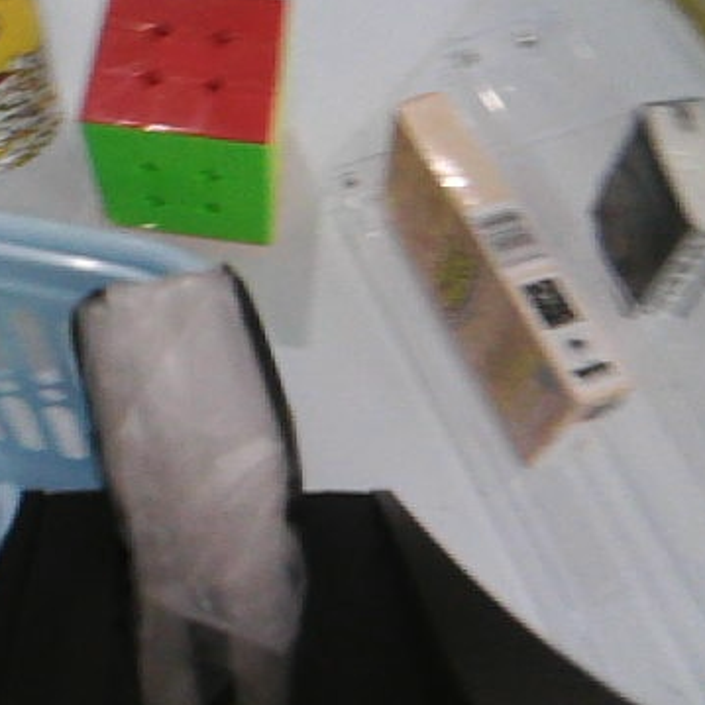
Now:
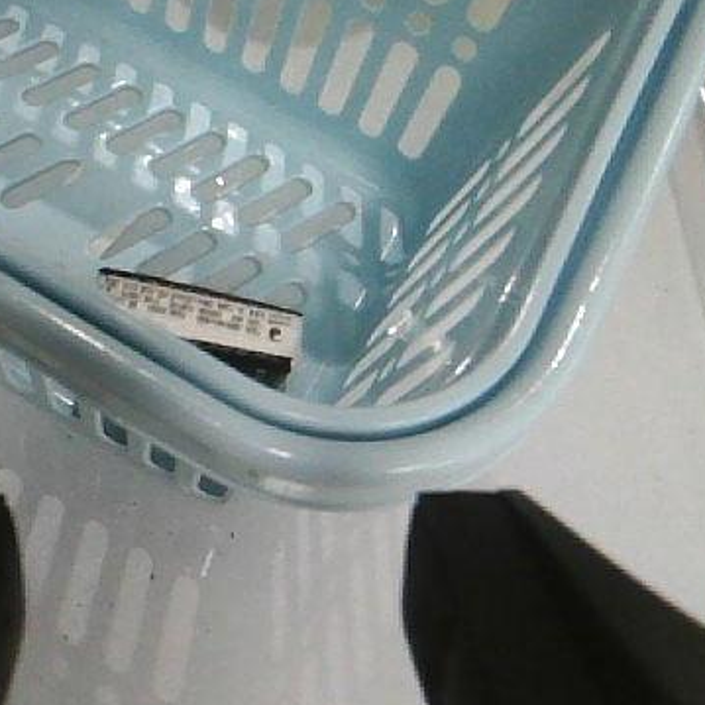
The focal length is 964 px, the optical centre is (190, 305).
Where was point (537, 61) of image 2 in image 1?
hidden
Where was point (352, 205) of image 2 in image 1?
hidden
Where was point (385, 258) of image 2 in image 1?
hidden
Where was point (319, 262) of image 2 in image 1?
hidden
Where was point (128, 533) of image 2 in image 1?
out of view
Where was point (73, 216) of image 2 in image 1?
out of view
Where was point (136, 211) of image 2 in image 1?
out of view
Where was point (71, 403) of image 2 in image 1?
out of view
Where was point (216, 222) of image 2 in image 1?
hidden
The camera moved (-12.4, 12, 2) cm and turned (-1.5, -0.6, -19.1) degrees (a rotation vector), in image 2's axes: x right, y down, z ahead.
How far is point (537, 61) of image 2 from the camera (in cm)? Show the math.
In image 1: hidden, so can't triangulate
Depth by eye ≈ 32.8 cm
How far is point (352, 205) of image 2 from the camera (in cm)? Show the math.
In image 1: hidden, so can't triangulate
Depth by eye ≈ 42.1 cm
